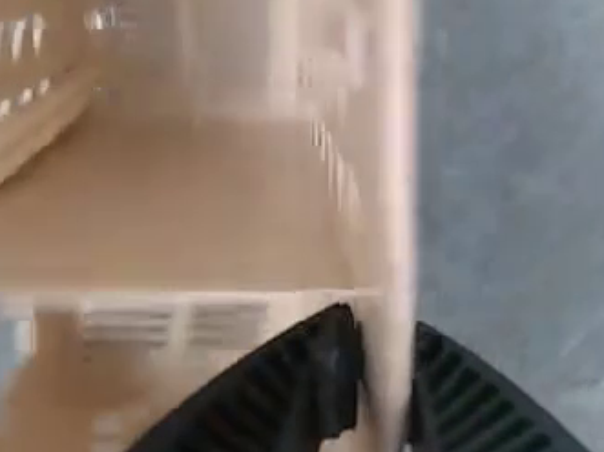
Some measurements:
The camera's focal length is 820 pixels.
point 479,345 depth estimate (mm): 299
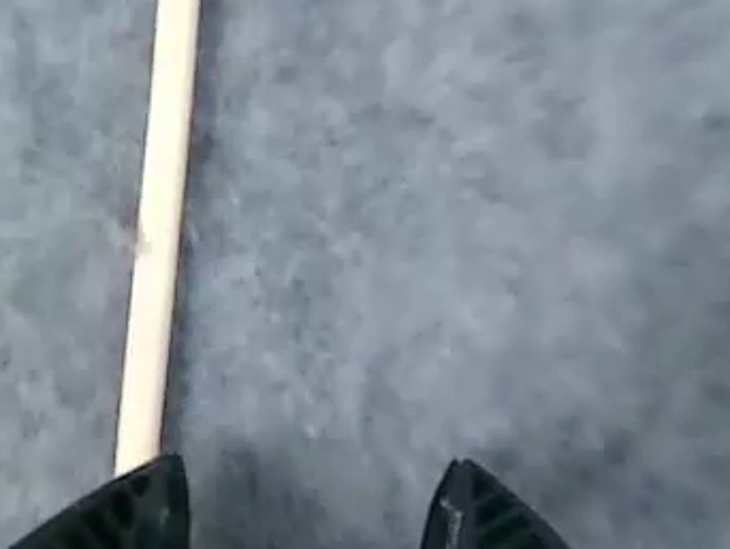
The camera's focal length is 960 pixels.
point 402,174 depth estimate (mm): 129
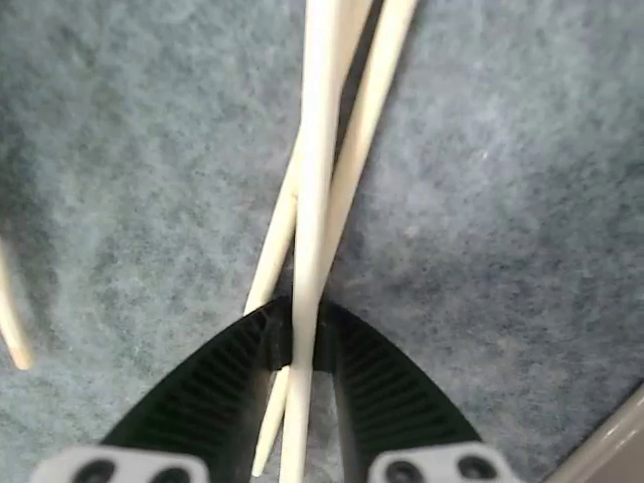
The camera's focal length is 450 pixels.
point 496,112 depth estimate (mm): 90
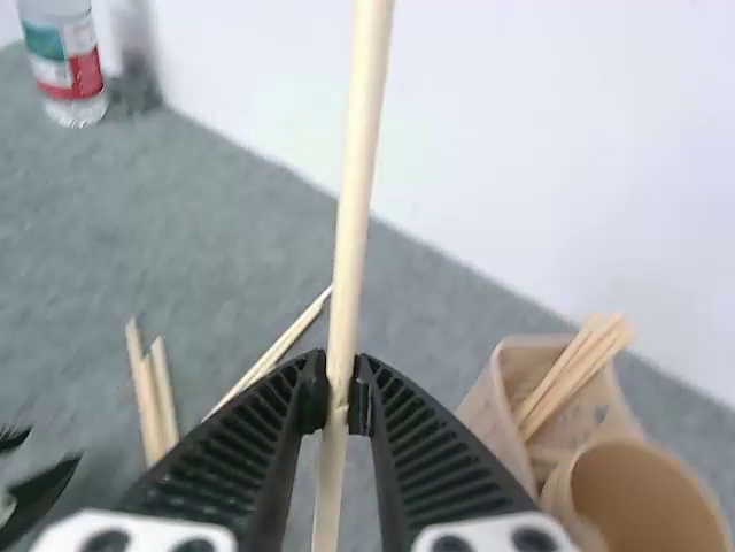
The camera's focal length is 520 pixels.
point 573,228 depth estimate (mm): 472
